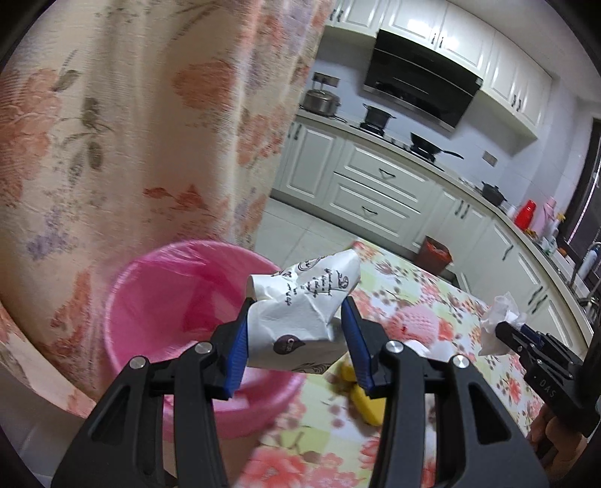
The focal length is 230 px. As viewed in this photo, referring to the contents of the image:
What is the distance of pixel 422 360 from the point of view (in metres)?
0.065

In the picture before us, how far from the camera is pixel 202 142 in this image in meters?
0.247

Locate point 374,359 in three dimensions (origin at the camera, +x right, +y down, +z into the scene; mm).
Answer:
(26, 39, 71)

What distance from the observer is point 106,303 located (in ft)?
0.580

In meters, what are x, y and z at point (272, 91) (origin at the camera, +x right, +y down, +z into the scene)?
(-0.051, -0.294, 0.365)

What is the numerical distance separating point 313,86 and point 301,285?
2301 millimetres

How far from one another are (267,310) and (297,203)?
6.064 ft

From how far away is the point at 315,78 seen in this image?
5.791 feet

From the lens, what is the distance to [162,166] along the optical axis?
0.236 meters

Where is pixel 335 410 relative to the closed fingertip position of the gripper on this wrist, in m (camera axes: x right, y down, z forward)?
(0.047, 0.170, 0.105)

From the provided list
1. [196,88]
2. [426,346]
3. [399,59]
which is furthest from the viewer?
[399,59]

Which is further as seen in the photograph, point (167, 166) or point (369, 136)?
point (369, 136)

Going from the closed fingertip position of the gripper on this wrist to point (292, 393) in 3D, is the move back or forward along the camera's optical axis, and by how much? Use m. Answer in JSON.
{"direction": "forward", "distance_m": 0.048}

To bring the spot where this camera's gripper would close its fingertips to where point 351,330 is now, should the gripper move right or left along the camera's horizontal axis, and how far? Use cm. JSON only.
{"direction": "right", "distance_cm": 2.3}

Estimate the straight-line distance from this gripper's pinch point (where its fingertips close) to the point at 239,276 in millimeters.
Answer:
220

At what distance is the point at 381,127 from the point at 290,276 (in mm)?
1865

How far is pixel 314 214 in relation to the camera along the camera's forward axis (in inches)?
75.13

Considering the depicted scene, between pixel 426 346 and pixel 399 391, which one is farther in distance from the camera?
pixel 426 346

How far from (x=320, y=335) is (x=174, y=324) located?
0.343 meters

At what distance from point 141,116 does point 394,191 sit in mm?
1671

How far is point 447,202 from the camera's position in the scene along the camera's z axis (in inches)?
57.13

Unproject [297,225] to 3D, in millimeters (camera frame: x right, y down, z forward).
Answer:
(-13, -164, 1741)

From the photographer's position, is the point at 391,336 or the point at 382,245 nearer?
the point at 391,336

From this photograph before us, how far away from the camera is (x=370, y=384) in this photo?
63 mm

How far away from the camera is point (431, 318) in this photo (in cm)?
31.9

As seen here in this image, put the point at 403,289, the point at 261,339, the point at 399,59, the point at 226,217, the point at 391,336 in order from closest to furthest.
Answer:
the point at 261,339, the point at 391,336, the point at 226,217, the point at 403,289, the point at 399,59

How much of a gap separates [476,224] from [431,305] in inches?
59.03
